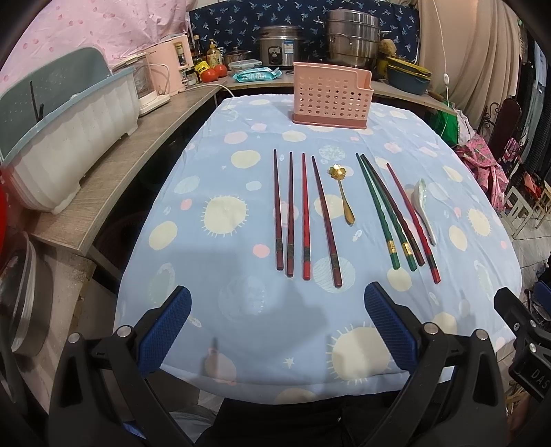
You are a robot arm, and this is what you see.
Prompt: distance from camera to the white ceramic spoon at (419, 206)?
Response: It's 271 mm away.

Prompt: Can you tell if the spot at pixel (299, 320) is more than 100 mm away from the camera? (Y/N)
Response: Y

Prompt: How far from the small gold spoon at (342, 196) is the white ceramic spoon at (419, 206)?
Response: Roughly 127 mm.

